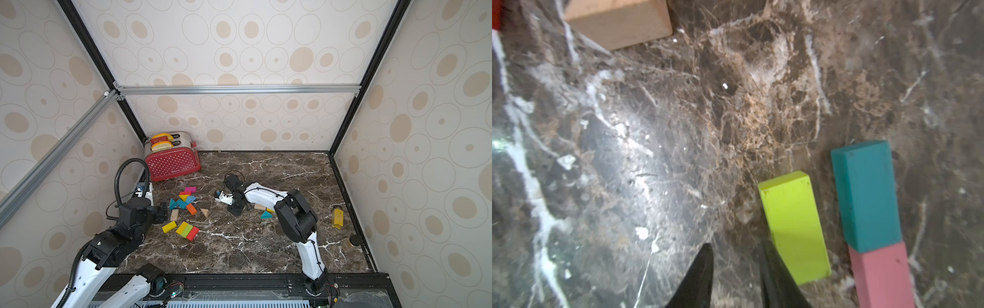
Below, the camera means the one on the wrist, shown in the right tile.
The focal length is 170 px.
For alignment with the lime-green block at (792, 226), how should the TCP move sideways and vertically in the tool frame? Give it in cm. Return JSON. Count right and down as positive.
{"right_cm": 3.3, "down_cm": -0.5}
